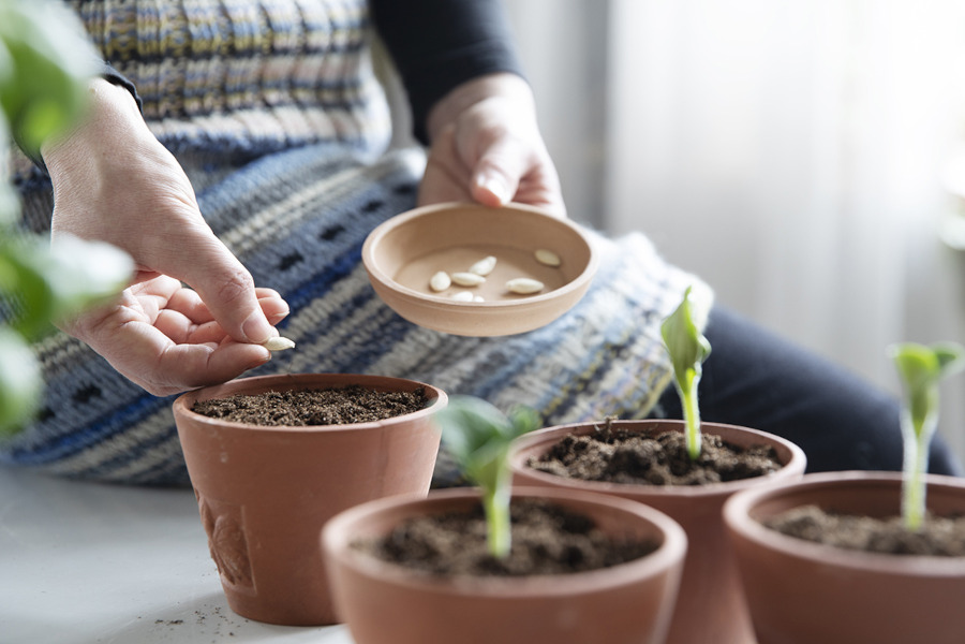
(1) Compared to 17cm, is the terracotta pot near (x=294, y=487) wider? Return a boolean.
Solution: False
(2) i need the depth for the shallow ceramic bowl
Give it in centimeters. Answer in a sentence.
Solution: The camera is separated from the shallow ceramic bowl by 81.0cm.
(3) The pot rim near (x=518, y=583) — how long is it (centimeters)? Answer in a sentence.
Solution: The actual length of the pot rim near (x=518, y=583) is close to 11.8cm.
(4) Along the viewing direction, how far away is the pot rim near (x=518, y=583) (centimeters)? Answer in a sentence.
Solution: The camera is separated from the pot rim near (x=518, y=583) by 44.4cm.
